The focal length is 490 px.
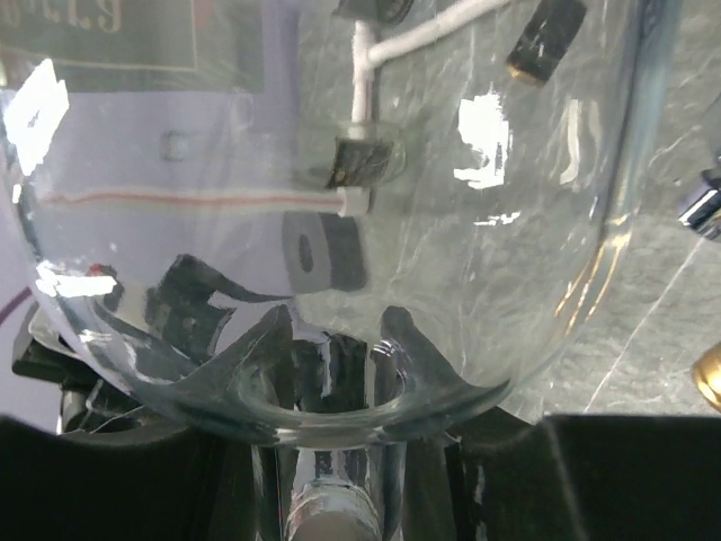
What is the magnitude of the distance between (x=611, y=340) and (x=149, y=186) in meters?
0.397

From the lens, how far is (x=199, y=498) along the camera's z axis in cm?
6.9

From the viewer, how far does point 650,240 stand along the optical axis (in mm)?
352

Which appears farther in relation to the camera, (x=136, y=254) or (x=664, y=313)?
(x=664, y=313)

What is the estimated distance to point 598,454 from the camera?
0.032m

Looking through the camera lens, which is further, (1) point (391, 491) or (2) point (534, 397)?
(2) point (534, 397)

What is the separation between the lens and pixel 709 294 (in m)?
0.321

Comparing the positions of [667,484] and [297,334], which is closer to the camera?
[667,484]

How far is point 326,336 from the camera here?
66 millimetres

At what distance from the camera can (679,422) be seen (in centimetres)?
3.4

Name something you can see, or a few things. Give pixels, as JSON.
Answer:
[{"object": "bottle", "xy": [320, 169]}]

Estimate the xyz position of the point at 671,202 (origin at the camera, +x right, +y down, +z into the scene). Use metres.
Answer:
(0.216, -0.047, 0.338)

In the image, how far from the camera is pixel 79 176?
0.064m

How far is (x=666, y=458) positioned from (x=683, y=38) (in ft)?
1.272

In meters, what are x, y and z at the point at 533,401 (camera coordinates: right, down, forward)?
(0.162, 0.123, 0.460)

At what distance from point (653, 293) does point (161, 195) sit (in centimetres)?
37.4

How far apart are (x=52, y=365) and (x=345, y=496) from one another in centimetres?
46.3

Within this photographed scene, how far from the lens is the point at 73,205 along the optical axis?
6.3 cm
